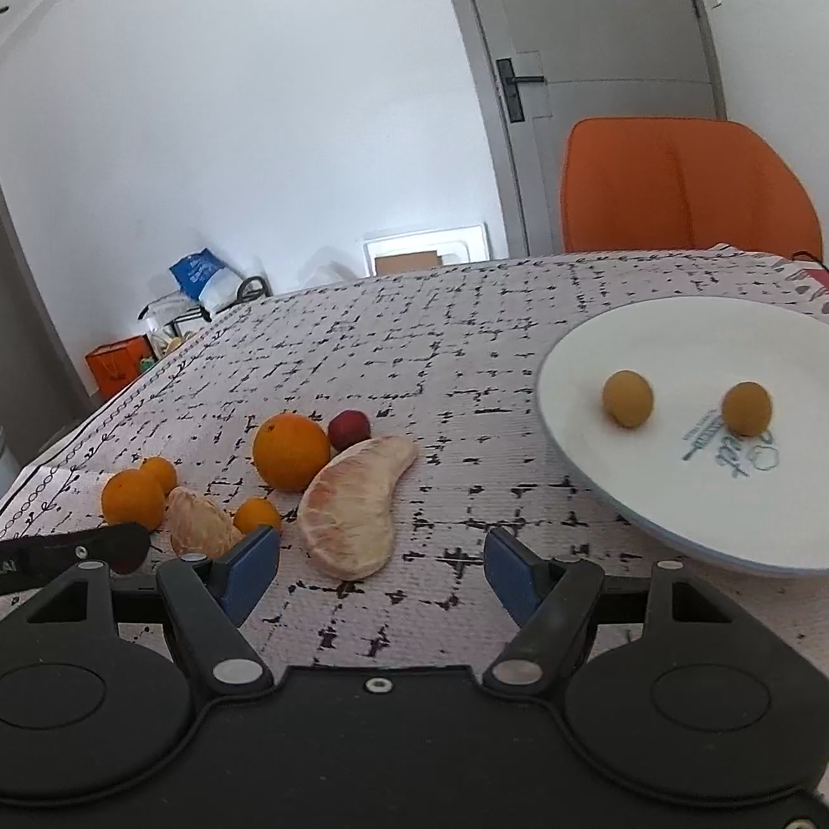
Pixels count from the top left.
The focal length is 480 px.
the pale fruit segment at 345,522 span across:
0.038 meters
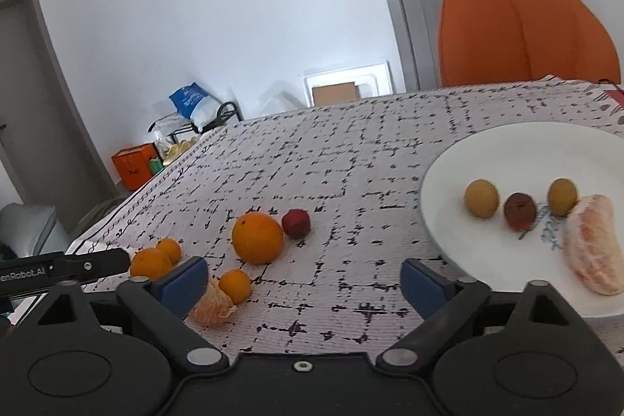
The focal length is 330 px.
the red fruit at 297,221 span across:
0.023 meters
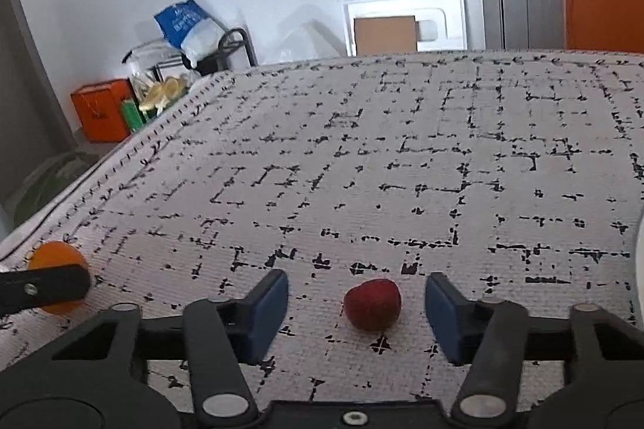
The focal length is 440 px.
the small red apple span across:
0.023 meters
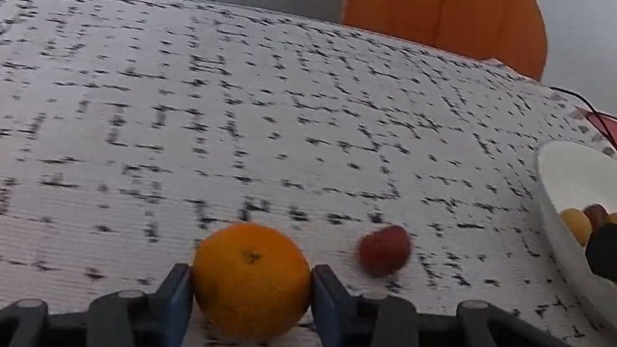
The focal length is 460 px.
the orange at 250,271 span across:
0.036 meters
